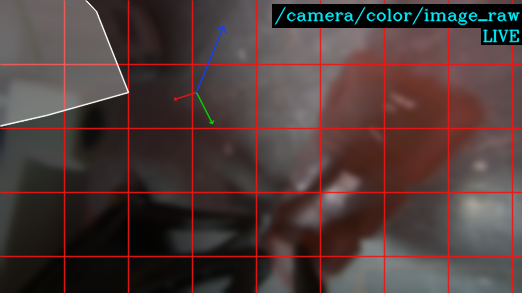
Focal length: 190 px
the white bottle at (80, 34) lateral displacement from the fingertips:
left 0.109 metres
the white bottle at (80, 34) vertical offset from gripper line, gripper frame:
up 0.091 metres
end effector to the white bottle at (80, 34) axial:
0.066 metres
